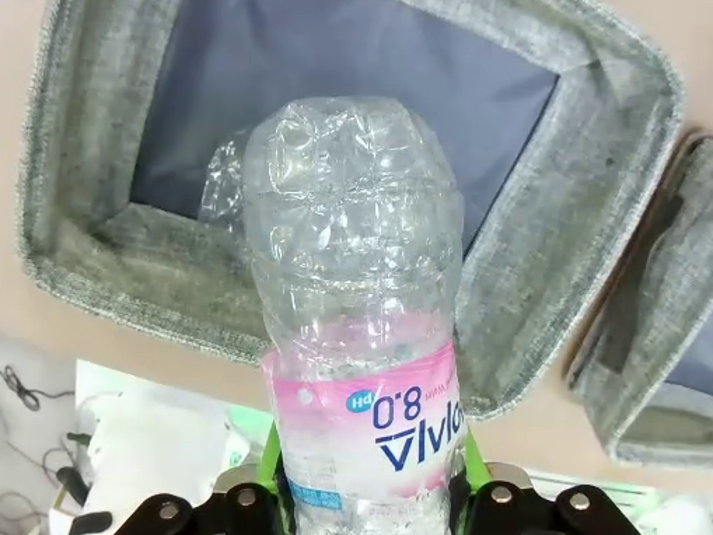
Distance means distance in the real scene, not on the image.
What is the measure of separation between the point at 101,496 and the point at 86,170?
292 mm

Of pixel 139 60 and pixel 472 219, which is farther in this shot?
pixel 472 219

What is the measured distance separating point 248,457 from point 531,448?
325 millimetres

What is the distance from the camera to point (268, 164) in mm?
111

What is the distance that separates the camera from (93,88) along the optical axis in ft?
0.782

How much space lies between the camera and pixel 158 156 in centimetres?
27.5

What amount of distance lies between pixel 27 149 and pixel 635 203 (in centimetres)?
29.1

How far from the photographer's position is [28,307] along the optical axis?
0.323 m

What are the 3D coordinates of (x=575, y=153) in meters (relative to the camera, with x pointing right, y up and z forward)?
(0.127, 0.067, 0.272)

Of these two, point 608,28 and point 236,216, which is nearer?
point 608,28

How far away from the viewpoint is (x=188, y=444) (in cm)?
46.9

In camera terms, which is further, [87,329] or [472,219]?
[87,329]

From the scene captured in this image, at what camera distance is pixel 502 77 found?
0.862ft

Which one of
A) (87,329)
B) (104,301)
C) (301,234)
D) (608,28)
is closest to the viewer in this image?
(301,234)

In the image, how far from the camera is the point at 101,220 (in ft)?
0.923

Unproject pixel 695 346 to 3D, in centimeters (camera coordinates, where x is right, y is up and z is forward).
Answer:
(28.2, -6.1, 35.3)

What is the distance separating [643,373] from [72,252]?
34.4 cm

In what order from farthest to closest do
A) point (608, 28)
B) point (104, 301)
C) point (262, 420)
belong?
point (262, 420)
point (104, 301)
point (608, 28)

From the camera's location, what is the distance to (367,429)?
107mm

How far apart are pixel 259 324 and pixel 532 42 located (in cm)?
21.7

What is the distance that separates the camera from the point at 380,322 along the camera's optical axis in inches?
4.23

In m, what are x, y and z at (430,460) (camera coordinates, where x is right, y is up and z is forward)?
(0.018, -0.045, 0.112)

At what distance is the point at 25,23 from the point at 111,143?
102 millimetres
